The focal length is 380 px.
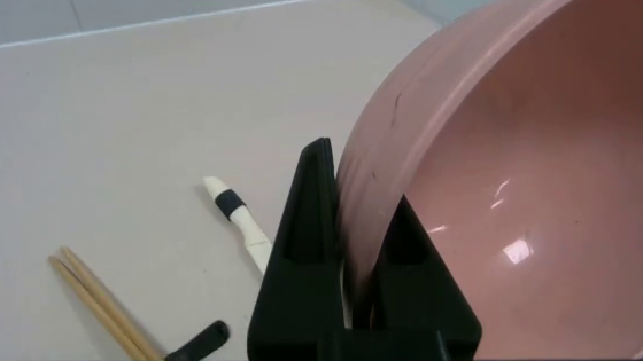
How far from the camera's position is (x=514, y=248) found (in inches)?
6.05

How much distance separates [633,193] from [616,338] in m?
0.055

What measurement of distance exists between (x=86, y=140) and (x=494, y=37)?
0.471 m

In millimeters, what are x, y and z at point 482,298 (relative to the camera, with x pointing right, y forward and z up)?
(64, 148, -47)

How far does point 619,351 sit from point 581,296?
21 mm

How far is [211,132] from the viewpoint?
0.468m

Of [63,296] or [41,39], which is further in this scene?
[41,39]

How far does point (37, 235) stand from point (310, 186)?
1.178 feet

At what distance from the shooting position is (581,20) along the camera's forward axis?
0.359ft

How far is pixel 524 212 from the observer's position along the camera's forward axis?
0.501 ft

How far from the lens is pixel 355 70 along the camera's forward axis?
2.053 feet

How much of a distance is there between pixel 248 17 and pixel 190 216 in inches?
18.31

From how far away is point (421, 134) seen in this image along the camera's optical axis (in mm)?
70

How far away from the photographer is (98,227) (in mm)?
354

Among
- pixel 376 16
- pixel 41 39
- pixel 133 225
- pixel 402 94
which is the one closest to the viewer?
pixel 402 94

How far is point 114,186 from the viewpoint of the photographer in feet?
1.279

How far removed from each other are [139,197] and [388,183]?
37.1 centimetres

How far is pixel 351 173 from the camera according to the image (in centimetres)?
8.9

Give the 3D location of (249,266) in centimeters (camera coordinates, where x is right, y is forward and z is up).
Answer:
(-6.7, 34.9, -8.0)

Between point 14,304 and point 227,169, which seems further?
point 227,169

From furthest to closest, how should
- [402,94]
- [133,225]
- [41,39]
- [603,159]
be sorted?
[41,39] > [133,225] > [603,159] > [402,94]

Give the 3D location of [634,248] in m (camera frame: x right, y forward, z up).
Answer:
(0.120, 0.145, -0.026)

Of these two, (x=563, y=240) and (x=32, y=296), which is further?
(x=32, y=296)
